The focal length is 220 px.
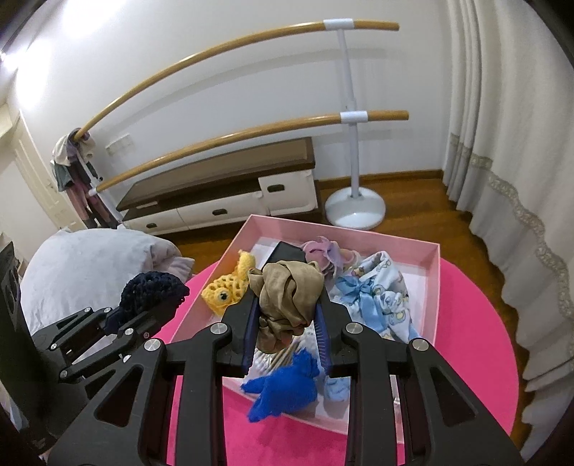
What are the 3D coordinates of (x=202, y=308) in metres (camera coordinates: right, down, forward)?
(-0.113, 0.103, 0.273)

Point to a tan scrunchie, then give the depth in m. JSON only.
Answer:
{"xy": [287, 296], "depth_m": 0.099}

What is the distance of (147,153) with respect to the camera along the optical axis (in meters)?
1.369

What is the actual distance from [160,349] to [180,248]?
1.612 m

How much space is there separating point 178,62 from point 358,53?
92.9 cm

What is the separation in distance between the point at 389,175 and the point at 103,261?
1.675 meters

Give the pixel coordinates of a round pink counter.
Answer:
(474,323)

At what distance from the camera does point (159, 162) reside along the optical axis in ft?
3.598

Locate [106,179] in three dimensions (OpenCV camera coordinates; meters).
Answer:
(-1.643, -0.493, 1.501)

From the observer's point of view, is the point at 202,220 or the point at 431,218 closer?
the point at 431,218

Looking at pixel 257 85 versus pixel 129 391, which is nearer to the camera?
pixel 129 391

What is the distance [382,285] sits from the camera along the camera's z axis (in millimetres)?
201

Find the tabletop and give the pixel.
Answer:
(477, 341)

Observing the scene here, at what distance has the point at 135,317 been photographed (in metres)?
0.122

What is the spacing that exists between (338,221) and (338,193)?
0.749 feet

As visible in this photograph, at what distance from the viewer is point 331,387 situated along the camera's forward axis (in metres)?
0.166

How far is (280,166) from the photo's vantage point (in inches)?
44.39

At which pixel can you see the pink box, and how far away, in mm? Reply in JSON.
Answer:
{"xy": [432, 287], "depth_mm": 220}

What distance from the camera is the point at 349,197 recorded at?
1.338 metres

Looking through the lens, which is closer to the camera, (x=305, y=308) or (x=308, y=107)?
(x=305, y=308)

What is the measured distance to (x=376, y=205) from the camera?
4.179 ft
